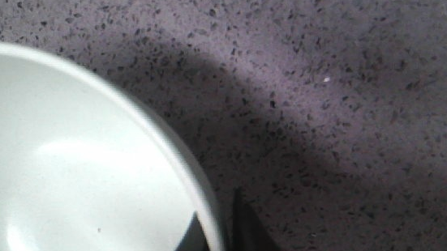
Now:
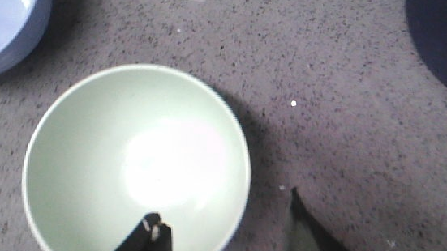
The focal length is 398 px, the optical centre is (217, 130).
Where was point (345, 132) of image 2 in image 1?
[428, 128]
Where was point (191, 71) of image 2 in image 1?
[137, 32]
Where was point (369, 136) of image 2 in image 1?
out of view
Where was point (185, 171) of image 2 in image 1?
[141, 216]
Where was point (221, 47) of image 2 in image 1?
out of view
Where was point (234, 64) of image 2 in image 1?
[213, 11]
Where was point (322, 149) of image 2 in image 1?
[384, 162]
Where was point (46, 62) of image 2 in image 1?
out of view
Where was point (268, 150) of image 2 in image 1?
[284, 168]
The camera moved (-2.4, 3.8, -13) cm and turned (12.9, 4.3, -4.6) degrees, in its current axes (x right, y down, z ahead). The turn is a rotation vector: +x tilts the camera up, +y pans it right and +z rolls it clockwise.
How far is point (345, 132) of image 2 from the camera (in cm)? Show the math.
Same point in image 1: (428, 128)
Lens distortion: small
With the camera's turn undone = (428, 128) rotated by (-12.9, -4.3, 4.6) degrees = (392, 233)
Disparity in y = 233 − 132 = 101 px
Pixels from centre = 233 − 130 = 103 px
Depth = (focal length × move down − pixels from centre × move ahead) / disparity = (398 × 3.8 − 103 × (-13)) / 101 = (1512.4 − (-1339)) / 101 = 2851.4 / 101 = 28.2 cm
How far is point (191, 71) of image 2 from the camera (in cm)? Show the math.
Same point in image 1: (137, 32)
Lens distortion: small
With the camera's turn undone = (137, 32) rotated by (-12.9, -4.3, 4.6) degrees = (113, 115)
Disparity in x = 113 − 191 = -78 px
Pixels from centre = 113 − 217 = -104 px
Depth = (focal length × move right − pixels from centre × move ahead) / disparity = (398 × (-2.4) − (-104) × (-13)) / (-78) = (-955.2 − 1352) / (-78) = -2307.2 / (-78) = 29.6 cm
